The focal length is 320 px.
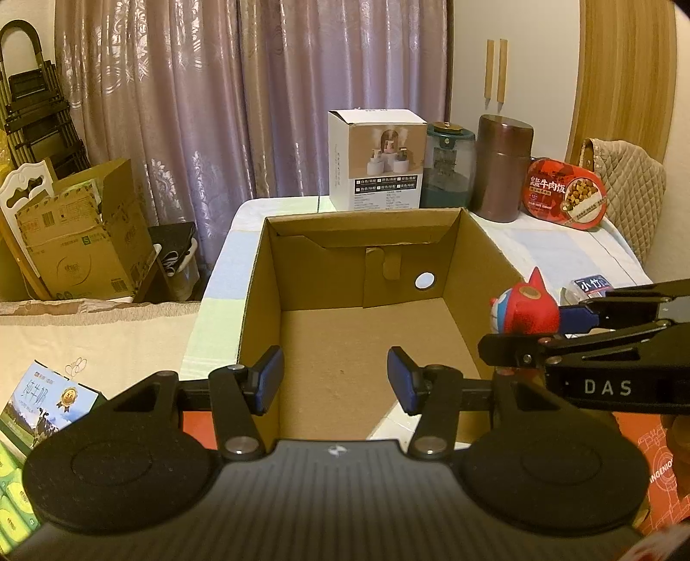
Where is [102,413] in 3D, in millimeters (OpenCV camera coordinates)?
(-59, 35, 60)

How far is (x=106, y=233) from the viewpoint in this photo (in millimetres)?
752

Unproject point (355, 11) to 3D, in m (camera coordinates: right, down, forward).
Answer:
(0.071, -1.068, 0.986)

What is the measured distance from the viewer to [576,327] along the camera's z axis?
0.523ft

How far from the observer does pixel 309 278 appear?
36.1 centimetres

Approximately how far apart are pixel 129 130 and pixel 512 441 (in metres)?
1.694

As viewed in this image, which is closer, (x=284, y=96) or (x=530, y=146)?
(x=530, y=146)

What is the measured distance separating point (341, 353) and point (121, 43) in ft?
5.232

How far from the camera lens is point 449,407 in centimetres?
7.5

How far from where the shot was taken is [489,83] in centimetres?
85.1

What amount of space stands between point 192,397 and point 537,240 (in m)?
0.604

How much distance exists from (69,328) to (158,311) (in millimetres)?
328

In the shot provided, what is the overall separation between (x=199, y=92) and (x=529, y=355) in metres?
1.478

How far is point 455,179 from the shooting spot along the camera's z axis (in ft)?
1.677

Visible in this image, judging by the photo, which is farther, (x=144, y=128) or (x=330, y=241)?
(x=144, y=128)

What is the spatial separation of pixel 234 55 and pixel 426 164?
1.059m

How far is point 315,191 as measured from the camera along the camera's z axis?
143.1 cm

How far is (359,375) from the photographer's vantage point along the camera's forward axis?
314 mm

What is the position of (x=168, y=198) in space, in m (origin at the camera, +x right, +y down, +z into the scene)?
(-0.862, -0.389, 1.456)

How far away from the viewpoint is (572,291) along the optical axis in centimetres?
36.0

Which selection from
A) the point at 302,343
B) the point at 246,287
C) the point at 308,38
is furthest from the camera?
the point at 308,38

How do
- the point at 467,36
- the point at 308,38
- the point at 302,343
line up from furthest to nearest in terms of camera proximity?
the point at 308,38, the point at 467,36, the point at 302,343

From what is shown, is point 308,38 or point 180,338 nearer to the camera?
point 180,338
